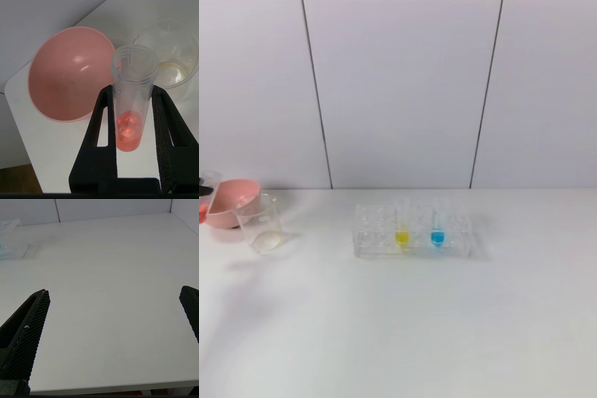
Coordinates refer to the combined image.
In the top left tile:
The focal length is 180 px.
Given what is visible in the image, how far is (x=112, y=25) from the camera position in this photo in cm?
34.7

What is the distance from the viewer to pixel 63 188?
1.059ft

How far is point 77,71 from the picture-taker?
0.341m

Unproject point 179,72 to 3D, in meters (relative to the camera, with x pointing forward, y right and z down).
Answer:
(0.279, 0.130, -0.044)

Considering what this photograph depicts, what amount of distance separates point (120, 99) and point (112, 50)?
146 mm

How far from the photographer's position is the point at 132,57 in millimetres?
120

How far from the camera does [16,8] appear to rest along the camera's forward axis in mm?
301

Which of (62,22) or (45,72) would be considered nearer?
(45,72)

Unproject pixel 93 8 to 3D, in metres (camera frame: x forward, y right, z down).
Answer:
(0.373, -0.012, -0.190)

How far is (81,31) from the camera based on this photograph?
28.4cm

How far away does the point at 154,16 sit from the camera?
0.317 m

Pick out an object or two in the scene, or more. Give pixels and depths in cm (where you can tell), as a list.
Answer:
- beaker [177,63]
- tube [130,121]: 13.7 cm

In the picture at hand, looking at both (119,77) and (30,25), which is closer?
(119,77)

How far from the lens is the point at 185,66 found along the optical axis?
27.9 cm

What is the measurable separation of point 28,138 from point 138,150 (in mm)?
223

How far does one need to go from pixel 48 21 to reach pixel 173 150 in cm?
34.8

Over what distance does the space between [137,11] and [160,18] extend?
0.049m

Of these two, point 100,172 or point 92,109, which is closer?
point 100,172
